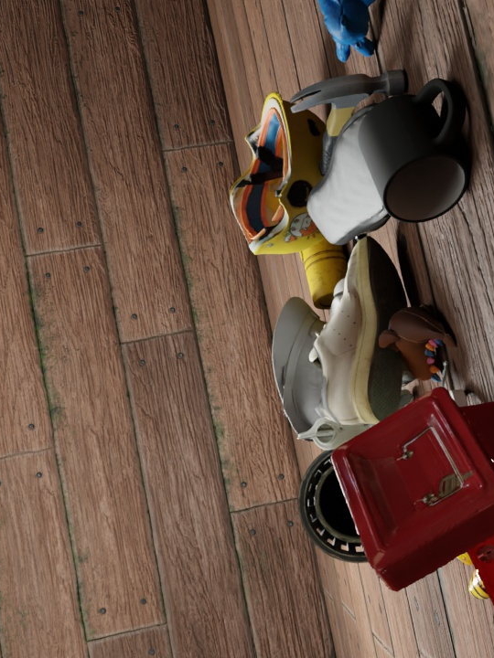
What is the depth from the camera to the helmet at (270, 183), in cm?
126.8
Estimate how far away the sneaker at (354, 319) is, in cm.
98.3
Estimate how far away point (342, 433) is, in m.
1.06
